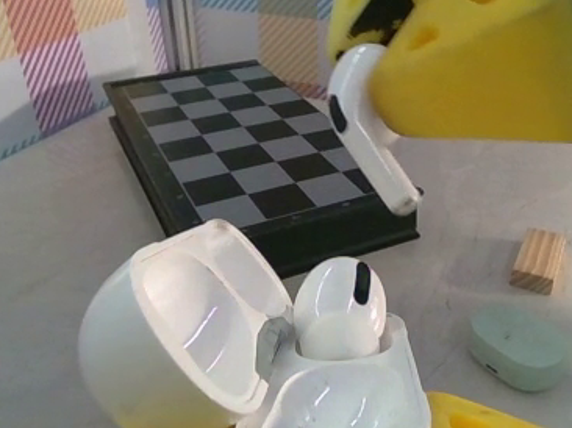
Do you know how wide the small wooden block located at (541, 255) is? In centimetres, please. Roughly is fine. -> 3
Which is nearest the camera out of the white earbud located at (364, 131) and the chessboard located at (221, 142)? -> white earbud
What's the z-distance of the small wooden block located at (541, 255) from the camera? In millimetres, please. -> 443
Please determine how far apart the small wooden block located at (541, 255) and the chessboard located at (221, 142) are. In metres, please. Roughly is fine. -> 0.28
